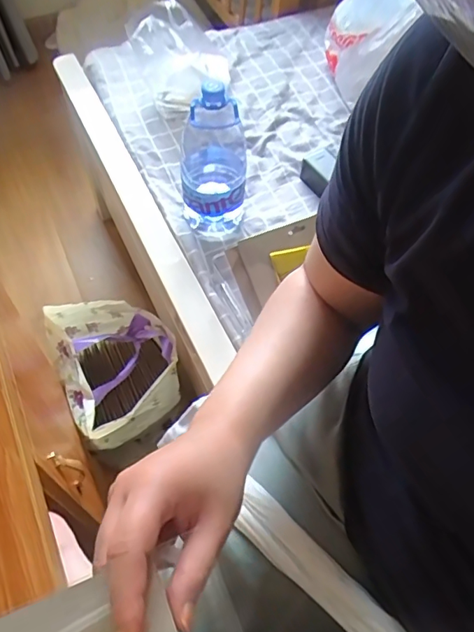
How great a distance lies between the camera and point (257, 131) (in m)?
0.946

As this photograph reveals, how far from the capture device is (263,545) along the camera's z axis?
43.8 cm

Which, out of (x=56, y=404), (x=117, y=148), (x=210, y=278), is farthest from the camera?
(x=117, y=148)

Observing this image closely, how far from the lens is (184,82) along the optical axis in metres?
0.910

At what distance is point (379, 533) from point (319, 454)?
0.271 ft

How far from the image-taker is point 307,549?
0.436 metres

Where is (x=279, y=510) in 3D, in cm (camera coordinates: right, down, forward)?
(3.8, 17.2, 44.9)

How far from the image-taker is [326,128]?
96.0 cm

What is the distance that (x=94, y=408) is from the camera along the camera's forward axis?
2.832 ft

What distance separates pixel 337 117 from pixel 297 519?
78.8 centimetres

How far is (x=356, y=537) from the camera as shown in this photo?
0.436 m

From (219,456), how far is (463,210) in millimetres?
201

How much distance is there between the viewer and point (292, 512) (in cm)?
44.9

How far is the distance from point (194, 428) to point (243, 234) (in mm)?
549

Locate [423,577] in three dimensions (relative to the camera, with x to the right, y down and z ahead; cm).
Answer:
(15.5, 21.7, 42.0)

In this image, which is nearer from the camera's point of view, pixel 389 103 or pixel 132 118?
pixel 389 103

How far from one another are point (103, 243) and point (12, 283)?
0.275 m

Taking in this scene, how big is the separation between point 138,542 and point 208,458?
0.244 ft

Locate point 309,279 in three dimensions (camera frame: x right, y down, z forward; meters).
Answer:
(0.065, -0.033, 0.452)

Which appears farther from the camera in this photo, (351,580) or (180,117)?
(180,117)

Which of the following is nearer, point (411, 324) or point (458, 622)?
point (411, 324)

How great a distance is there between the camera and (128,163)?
4.194 feet

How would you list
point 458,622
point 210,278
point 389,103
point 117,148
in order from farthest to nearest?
point 117,148 > point 210,278 > point 458,622 > point 389,103
